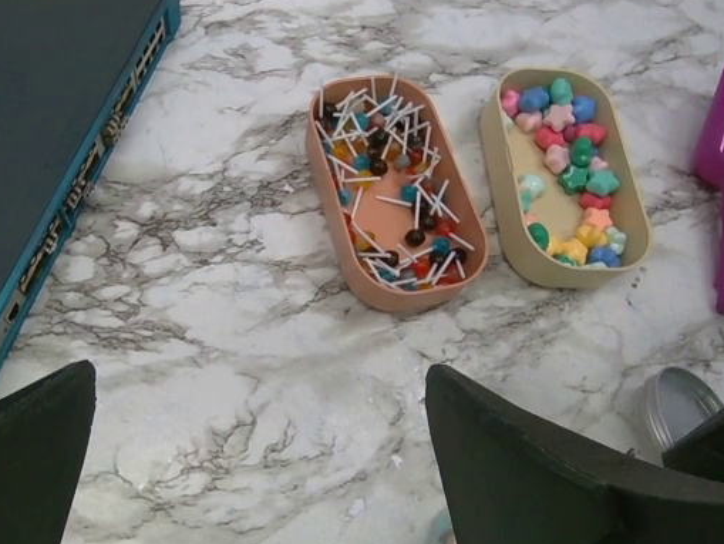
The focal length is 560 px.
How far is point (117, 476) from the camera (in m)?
0.356
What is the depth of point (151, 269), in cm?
41.2
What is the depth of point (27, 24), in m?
0.430
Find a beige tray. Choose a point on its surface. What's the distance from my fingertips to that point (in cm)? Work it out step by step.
Where the fingertips would meet: pixel (259, 378), depth ≈ 14.9 cm
Beige tray: pixel (509, 164), depth ≈ 42.9 cm
Ahead = object depth - fingertip depth = 42.9 - 14.9 = 28.0 cm
Right of the fingertips ≈ 18.1 cm
Down from the fingertips ≈ -12.9 cm
Distance = √(ahead² + right² + down²) = √(28.0² + 18.1² + (-12.9)²) = 35.7 cm
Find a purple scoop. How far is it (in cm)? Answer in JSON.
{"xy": [714, 151], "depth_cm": 46.4}
